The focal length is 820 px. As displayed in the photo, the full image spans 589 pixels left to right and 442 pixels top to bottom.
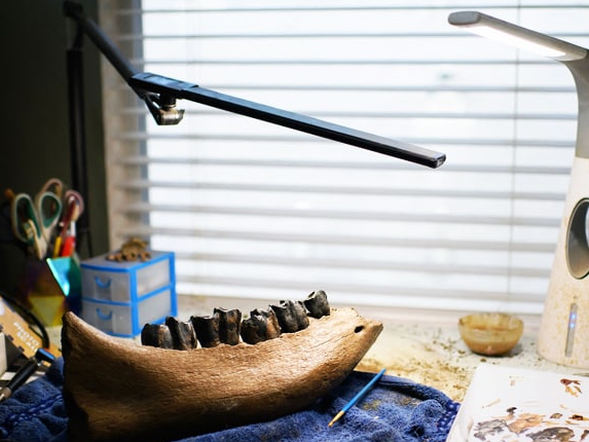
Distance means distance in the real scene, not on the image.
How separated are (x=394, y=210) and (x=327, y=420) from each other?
635 millimetres

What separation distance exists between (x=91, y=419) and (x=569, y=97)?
1.07 m

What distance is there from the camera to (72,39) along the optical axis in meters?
1.79

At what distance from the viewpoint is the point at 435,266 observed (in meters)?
1.68

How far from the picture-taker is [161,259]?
1613mm

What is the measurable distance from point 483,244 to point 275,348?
2.12ft

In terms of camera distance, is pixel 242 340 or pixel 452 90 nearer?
pixel 242 340

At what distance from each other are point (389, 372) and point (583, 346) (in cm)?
33

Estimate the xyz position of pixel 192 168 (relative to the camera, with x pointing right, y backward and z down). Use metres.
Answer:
(-0.22, -1.80, -0.11)

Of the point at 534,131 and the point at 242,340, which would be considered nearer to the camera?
the point at 242,340

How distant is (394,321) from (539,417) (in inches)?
22.6

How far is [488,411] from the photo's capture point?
116cm

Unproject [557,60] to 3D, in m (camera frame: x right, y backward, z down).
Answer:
(0.41, -1.28, -0.25)

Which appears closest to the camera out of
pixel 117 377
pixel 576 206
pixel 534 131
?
pixel 117 377

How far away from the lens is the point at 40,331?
62.1 inches

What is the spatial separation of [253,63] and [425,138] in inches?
15.3

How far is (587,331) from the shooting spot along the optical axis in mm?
1350

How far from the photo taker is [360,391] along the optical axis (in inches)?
49.4

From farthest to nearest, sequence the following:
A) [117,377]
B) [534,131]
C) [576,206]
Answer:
1. [534,131]
2. [576,206]
3. [117,377]

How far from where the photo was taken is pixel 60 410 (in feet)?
4.01

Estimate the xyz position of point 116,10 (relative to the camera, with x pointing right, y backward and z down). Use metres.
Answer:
(-0.38, -1.79, -0.45)

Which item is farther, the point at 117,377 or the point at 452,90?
the point at 452,90

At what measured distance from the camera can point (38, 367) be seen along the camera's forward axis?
1.39 m
